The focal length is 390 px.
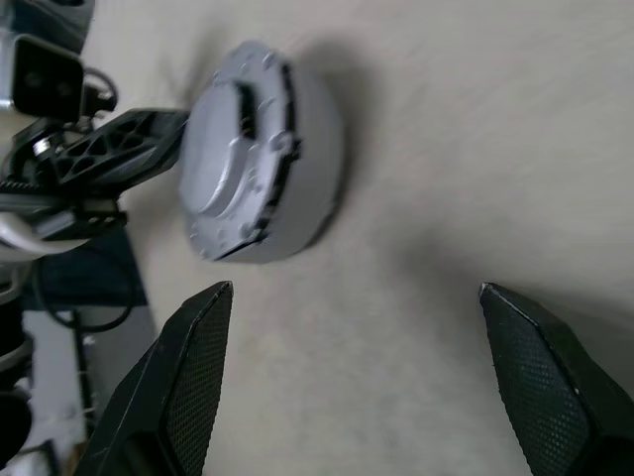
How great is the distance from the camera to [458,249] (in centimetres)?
11.5

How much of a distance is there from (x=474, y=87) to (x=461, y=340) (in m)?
0.07

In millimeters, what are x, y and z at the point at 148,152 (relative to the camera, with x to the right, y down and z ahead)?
(-81, -42, 195)

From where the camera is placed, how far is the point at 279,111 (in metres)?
0.13

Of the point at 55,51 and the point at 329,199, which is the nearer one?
the point at 329,199

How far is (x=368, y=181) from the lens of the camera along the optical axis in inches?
5.66

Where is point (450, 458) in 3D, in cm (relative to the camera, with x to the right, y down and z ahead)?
(4.0, 6.5, 11.3)

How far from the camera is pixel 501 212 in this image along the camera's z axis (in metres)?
0.11

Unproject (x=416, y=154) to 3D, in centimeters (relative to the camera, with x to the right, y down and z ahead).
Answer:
(3.4, -2.7, 12.9)

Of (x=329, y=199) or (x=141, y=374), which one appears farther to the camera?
(x=329, y=199)

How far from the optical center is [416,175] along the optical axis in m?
0.13

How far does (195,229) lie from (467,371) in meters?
0.12

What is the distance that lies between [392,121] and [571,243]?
69 millimetres

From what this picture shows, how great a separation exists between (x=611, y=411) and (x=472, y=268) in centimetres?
5.4

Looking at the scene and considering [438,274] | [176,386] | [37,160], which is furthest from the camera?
[37,160]

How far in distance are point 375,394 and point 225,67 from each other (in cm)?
13.8

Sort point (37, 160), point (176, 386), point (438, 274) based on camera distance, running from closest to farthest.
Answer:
1. point (176, 386)
2. point (438, 274)
3. point (37, 160)

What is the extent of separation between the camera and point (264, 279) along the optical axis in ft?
0.62

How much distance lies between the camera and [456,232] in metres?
0.12

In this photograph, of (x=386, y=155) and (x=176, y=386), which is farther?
(x=386, y=155)

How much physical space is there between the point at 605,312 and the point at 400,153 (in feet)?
0.24

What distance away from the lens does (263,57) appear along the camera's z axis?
0.14m

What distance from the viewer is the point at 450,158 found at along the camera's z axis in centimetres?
11.9
